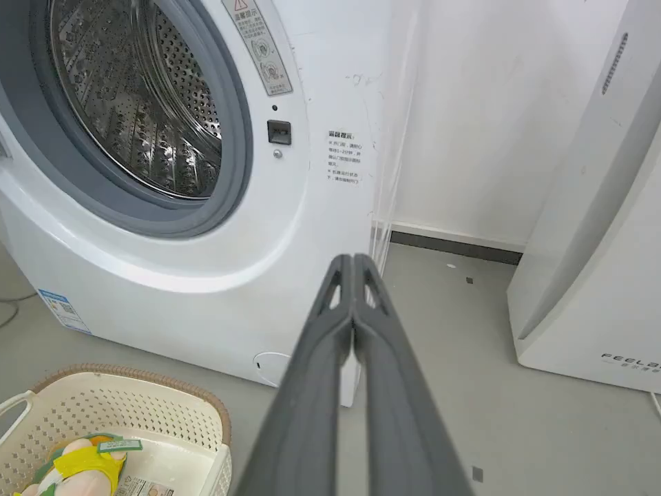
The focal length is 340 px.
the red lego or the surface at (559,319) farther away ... Red lego not found.
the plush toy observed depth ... 417 millimetres.
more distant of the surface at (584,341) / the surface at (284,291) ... The surface at (584,341).
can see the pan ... False.
